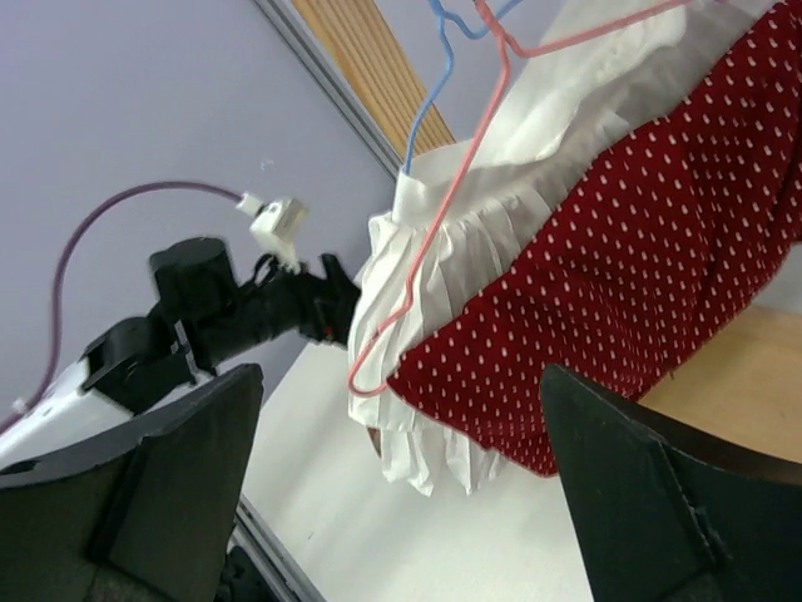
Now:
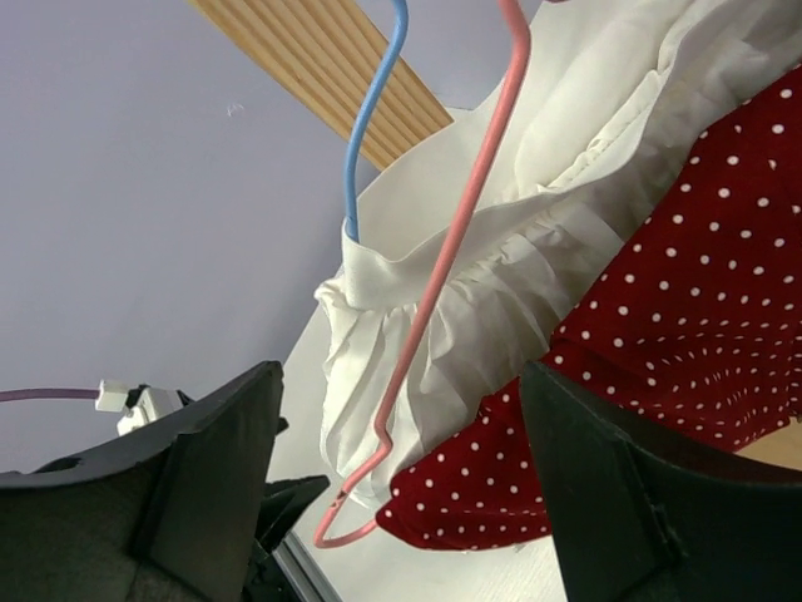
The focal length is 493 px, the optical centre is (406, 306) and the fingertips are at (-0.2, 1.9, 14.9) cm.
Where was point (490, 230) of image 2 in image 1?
[478, 188]
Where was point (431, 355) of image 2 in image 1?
[438, 258]
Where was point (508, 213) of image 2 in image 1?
[489, 176]
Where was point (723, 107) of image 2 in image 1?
[605, 144]
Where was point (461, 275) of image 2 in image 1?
[460, 217]
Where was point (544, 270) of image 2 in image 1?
[507, 225]
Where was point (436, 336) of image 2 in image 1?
[443, 246]
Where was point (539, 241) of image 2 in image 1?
[505, 203]
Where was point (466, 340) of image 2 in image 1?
[459, 256]
